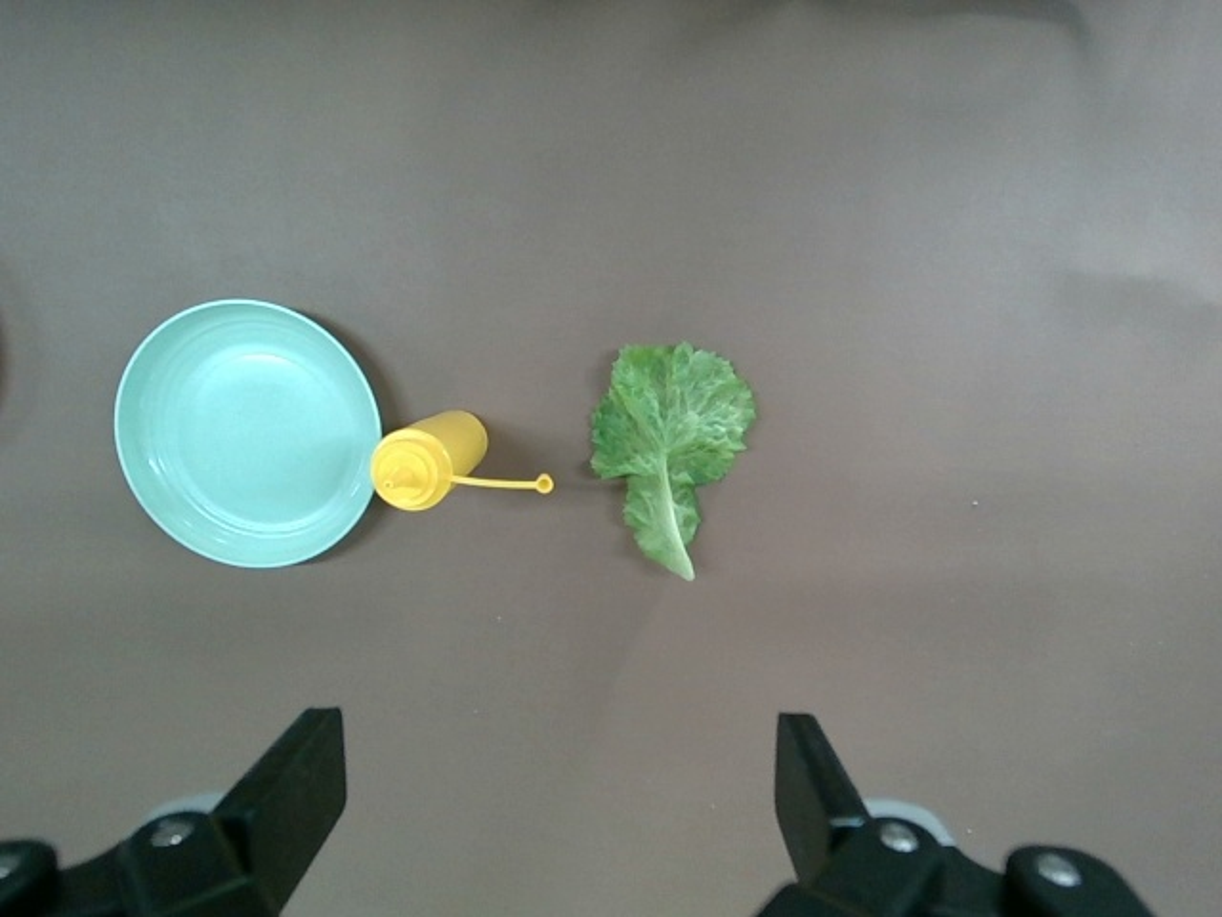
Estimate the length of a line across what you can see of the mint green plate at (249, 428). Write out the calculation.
Real span ~ 19.8 cm
Edges: (247, 300), (247, 566)
Span in the image = 566 - 300 = 266 px
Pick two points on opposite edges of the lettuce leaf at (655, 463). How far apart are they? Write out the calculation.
Real span ~ 14.1 cm
Edges: (630, 527), (700, 350)
Span in the image = sqrt((700 - 630)**2 + (527 - 350)**2) = 190 px
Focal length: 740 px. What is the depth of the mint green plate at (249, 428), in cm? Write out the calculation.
Distance from the camera = focal length * real span / span in the image = 740 * 19.8 / 266 = 55.1 cm
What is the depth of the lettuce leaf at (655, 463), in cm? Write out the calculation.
Distance from the camera = focal length * real span / span in the image = 740 * 14.1 / 190 = 54.9 cm
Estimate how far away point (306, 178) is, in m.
0.531
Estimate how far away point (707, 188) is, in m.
0.530
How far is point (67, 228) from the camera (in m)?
0.539
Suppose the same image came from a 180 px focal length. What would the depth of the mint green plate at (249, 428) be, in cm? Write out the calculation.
Distance from the camera = focal length * real span / span in the image = 180 * 19.8 / 266 = 13.4 cm
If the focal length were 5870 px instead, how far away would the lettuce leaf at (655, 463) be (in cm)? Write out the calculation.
Distance from the camera = focal length * real span / span in the image = 5870 * 14.1 / 190 = 435.6 cm
